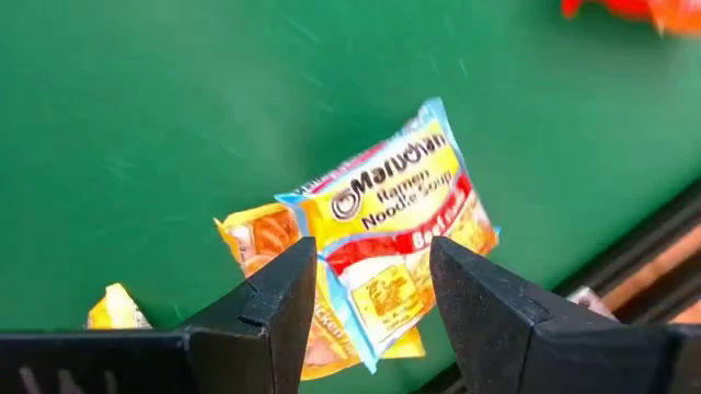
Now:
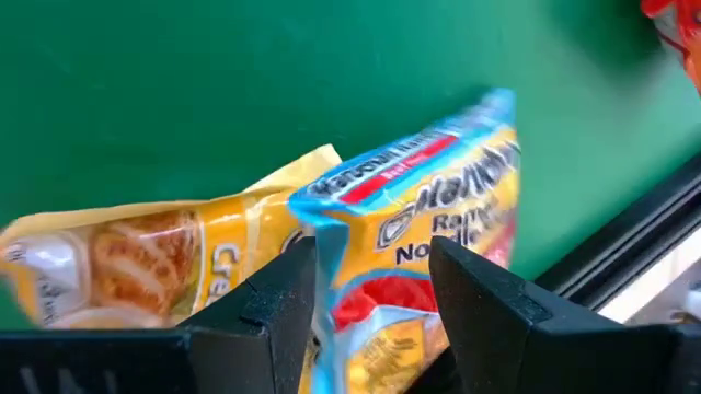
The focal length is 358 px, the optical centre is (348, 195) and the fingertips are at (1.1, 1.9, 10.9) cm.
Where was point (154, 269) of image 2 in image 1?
[278, 235]
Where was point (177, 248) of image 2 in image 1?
[287, 225]
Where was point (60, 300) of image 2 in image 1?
[246, 252]
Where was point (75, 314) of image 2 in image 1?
[251, 258]
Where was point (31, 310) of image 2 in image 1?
[236, 257]
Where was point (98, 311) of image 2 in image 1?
[259, 256]
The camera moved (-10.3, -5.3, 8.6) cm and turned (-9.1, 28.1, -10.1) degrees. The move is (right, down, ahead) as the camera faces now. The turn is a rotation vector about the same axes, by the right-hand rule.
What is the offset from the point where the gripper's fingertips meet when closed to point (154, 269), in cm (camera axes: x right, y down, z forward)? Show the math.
Same point in image 1: (278, 235)
Lens distortion: small
Without the rotation = (278, 235) rotated by (9.1, -28.1, 10.1) degrees = (55, 145)
Shift in y = 145 − 269 = -124 px
Pixels from centre = 145 − 195 = -50 px
Depth = (focal length × move down − pixels from centre × move ahead) / shift = (358 × (-5.3) − (-50) × 8.6) / (-124) = (-1897.4 − (-430)) / (-124) = -1467.4 / (-124) = 11.8 cm
Right of the camera = (x − centre x) × depth / focal length = (154 − 348) × 11.8 / 358 = -6.4 cm
Down from the camera = (y − centre y) × depth / focal length = (269 − 195) × 11.8 / 358 = 2.4 cm
Offset = (right, down, depth) − fingertips = (-6.4, 2.4, 11.8) − (1.1, 1.9, 10.9) = (-7.5, 0.5, 0.9) cm
Is that point where the fingertips would close? no
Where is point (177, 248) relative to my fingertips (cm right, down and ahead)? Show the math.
Same point in image 1: (287, 225)
Lens distortion: small
Without the rotation = (287, 225) rotated by (9.1, -28.1, 10.1) degrees = (71, 135)
Shift in y = 135 − 248 = -113 px
Pixels from centre = 135 − 195 = -60 px
Depth = (focal length × move down − pixels from centre × move ahead) / shift = (358 × (-5.3) − (-60) × 8.6) / (-113) = (-1897.4 − (-516)) / (-113) = -1381.4 / (-113) = 12.2 cm
Right of the camera = (x − centre x) × depth / focal length = (177 − 348) × 12.2 / 358 = -5.8 cm
Down from the camera = (y − centre y) × depth / focal length = (248 − 195) × 12.2 / 358 = 1.8 cm
Offset = (right, down, depth) − fingertips = (-5.8, 1.8, 12.2) − (1.1, 1.9, 10.9) = (-6.9, -0.1, 1.3) cm
Is that point where the fingertips would close? no
